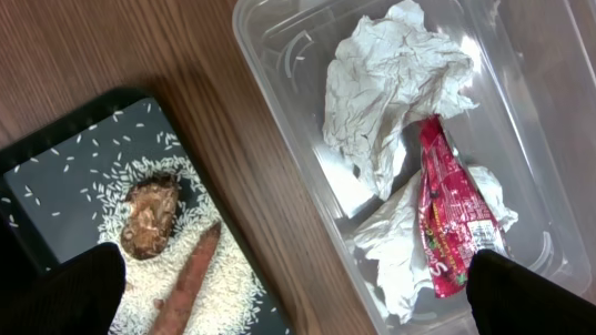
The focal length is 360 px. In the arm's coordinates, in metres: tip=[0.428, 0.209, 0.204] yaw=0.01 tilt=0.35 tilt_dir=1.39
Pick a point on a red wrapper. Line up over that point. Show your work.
Red wrapper: at (460, 229)
Spot straight below the gripper: (279, 147)
Offset right in the image ~ 0.135 m
Offset up in the image ~ -0.056 m
Image right, in the arm's axes = (cos(yaw), sin(yaw)) = (cos(0.01), sin(0.01)) = (1.000, 0.010)
Image up, in the arm's axes = (-sin(yaw), cos(yaw)) = (-0.010, 1.000)
Move = offset right * image right + offset up * image up = 0.135 * (1.000, 0.010) + (-0.056) * (-0.010, 1.000) = (0.136, -0.055) m
Goal = tip + move = (0.428, 0.209) + (0.136, -0.055) = (0.564, 0.154) m
Length of the move = sqrt(0.136**2 + (-0.055)**2) = 0.147 m
Lined up to begin with (within 0.02 m)? 0.147 >= 0.02, so no
